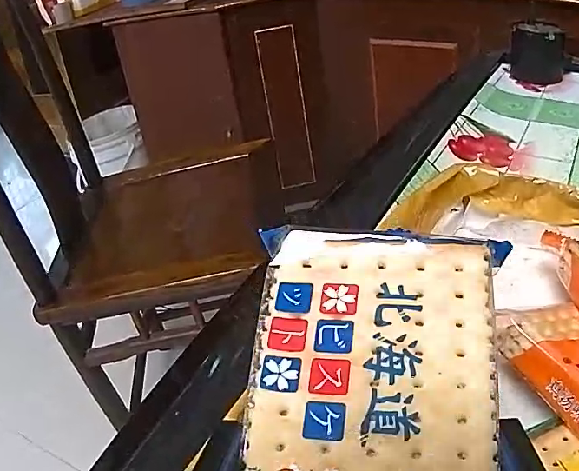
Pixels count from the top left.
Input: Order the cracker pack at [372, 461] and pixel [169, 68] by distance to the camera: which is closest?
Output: the cracker pack at [372, 461]
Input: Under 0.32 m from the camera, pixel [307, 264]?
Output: yes
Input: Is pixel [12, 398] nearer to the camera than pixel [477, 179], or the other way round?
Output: pixel [477, 179]
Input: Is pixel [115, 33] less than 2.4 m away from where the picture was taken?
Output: yes
